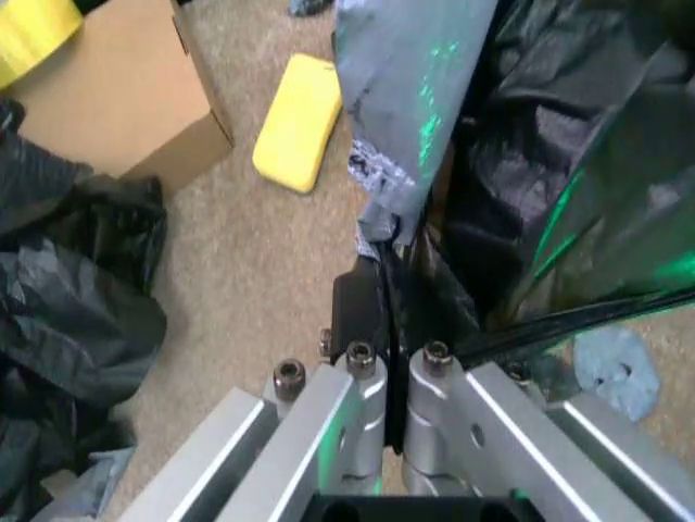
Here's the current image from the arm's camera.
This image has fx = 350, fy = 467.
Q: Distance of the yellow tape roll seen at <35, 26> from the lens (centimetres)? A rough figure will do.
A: Roughly 36 centimetres from the viewpoint.
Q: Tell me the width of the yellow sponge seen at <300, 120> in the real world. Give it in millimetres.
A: The yellow sponge seen at <300, 120>: about 71 millimetres.
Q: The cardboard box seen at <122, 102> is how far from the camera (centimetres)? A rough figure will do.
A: Estimated at 37 centimetres.
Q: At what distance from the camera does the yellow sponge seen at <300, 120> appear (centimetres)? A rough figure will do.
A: 37 centimetres.
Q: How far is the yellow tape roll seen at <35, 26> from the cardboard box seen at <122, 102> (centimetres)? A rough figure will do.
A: They're about 10 centimetres apart.
